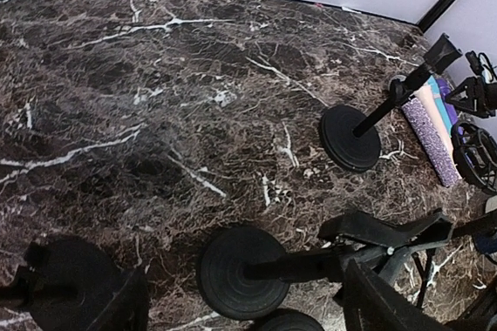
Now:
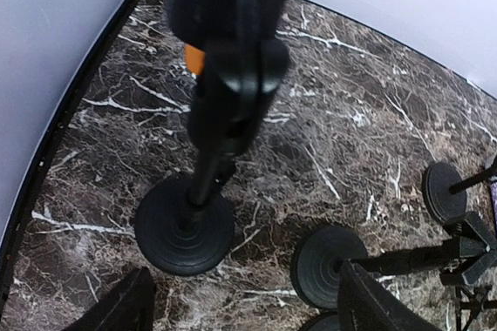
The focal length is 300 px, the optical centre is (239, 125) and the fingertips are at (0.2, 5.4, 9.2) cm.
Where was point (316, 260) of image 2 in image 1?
[221, 273]
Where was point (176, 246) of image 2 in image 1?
[72, 316]
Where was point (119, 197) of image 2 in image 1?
[5, 285]
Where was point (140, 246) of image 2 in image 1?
[42, 328]
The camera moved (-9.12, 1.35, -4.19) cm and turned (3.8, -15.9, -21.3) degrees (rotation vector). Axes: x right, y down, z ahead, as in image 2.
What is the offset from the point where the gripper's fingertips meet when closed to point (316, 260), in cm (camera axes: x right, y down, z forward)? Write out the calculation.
Match in image 1: (221, 273)
Lens distortion: too large to triangulate
Estimated depth ≈ 32.0 cm
Right of the camera ≈ 9.0 cm
Down from the camera ≈ 15.9 cm
Offset = (right, down, depth) − fingertips = (9.0, 15.9, 32.0) − (0.2, 5.4, 9.2) = (8.8, 10.5, 22.8) cm
Between the fingers? no
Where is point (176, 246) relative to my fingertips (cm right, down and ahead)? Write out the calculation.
Match in image 1: (72, 316)
Lens distortion: too large to triangulate
Estimated depth ≈ 29.7 cm
Right of the camera ≈ -6.7 cm
Down from the camera ≈ 12.9 cm
Offset = (right, down, depth) − fingertips = (-6.7, 12.9, 29.7) − (0.2, 5.4, 9.2) = (-6.9, 7.5, 20.5) cm
Between the fingers? no
